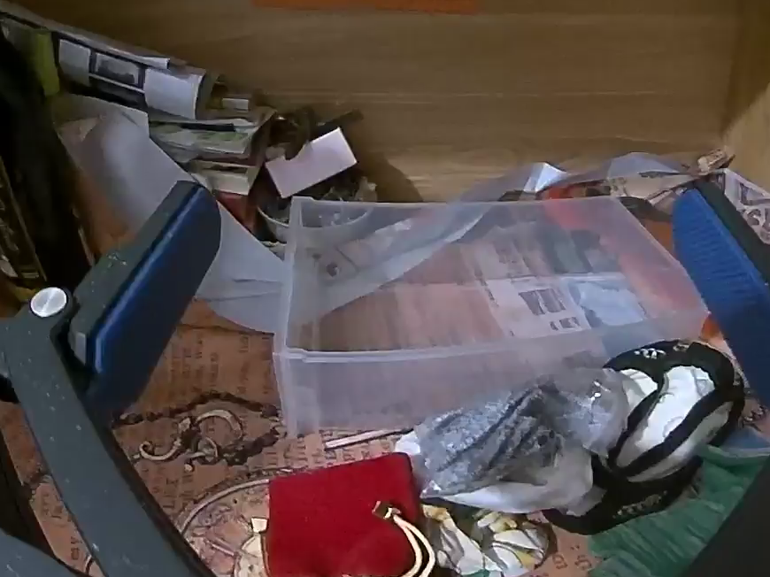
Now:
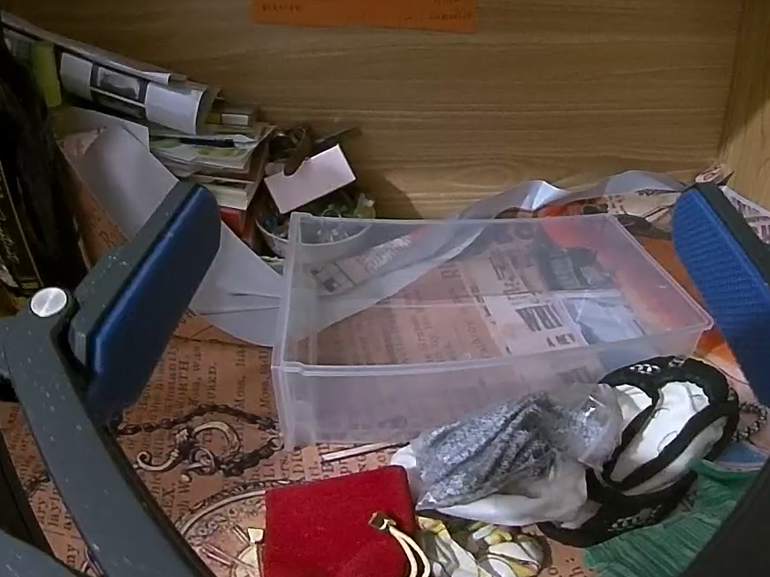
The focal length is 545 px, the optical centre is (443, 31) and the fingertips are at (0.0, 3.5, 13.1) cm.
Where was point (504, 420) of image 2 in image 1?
[508, 406]
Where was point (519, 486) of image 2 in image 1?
[523, 473]
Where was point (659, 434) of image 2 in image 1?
[664, 420]
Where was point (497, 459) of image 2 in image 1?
[502, 446]
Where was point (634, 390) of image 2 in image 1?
[639, 375]
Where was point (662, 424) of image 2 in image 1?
[667, 409]
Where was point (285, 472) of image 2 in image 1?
[288, 459]
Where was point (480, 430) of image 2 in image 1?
[484, 417]
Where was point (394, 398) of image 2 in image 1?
[397, 383]
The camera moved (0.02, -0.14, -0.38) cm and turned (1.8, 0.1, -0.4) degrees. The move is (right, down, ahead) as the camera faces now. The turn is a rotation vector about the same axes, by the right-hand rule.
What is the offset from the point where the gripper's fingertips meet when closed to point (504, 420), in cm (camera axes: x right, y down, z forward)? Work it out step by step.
Same point in image 1: (508, 406)
Lens distortion: too large to triangulate
Depth by eye ≈ 19.5 cm
Right of the camera ≈ 2.7 cm
Down from the camera ≈ 17.2 cm
From the fingertips = (right, down, depth) - fingertips = (2.7, 17.2, 19.5) - (0.0, 3.5, 13.1) = (2.7, 13.7, 6.4) cm
Between the fingers? no
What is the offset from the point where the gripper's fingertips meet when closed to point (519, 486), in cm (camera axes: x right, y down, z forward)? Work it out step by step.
Same point in image 1: (523, 473)
Lens distortion: too large to triangulate
Depth by eye ≈ 17.1 cm
Right of the camera ≈ 3.2 cm
Down from the camera ≈ 19.5 cm
From the fingertips = (right, down, depth) - fingertips = (3.2, 19.5, 17.1) - (0.0, 3.5, 13.1) = (3.2, 16.0, 4.0) cm
Between the fingers? no
